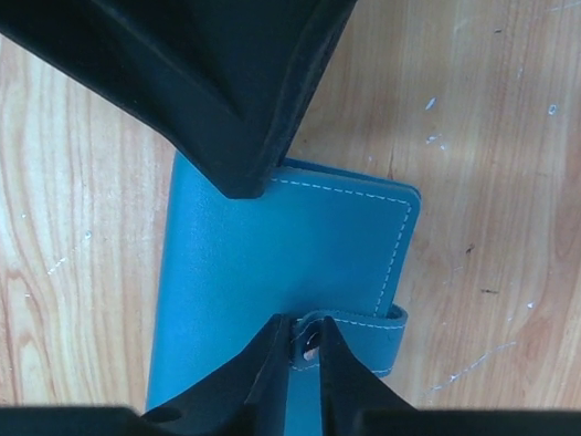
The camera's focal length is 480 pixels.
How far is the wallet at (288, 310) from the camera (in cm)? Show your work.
Real size: about 7.8 cm
Opposite edges: (158, 295), (405, 324)
Size in pixels = sqrt((405 - 158)^2 + (324 - 295)^2) = 249 px
Depth = focal length * real size / size in pixels = 480 * 7.8 / 249 = 15.0 cm
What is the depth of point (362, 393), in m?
0.085
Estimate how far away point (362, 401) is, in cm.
8.1
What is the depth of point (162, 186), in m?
0.154
